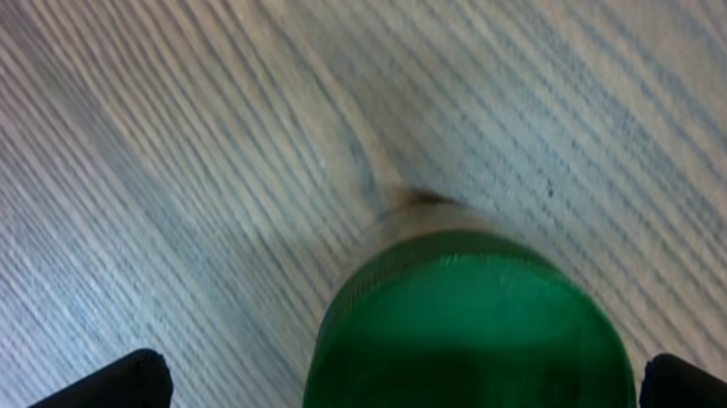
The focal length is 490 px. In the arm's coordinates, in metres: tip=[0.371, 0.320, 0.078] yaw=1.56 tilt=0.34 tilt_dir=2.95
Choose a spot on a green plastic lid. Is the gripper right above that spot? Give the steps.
Green plastic lid: at (471, 372)
Spot straight below the gripper: (407, 377)
Offset right in the image ~ 0.012 m
Offset up in the image ~ 0.002 m
Image right, in the arm's axes = (cos(yaw), sin(yaw)) = (cos(1.56), sin(1.56)) = (0.011, 1.000)
Image up, in the arm's axes = (-sin(yaw), cos(yaw)) = (-1.000, 0.011)
Move = offset right * image right + offset up * image up = 0.012 * (0.011, 1.000) + 0.002 * (-1.000, 0.011) = (-0.002, 0.012) m
Target = tip + move = (0.371, 0.320) + (-0.002, 0.012) = (0.369, 0.332) m
Distance to move = sqrt((-0.002)**2 + 0.012**2) = 0.012 m
Lined up (within 0.02 m)? 0.012 < 0.02, so yes
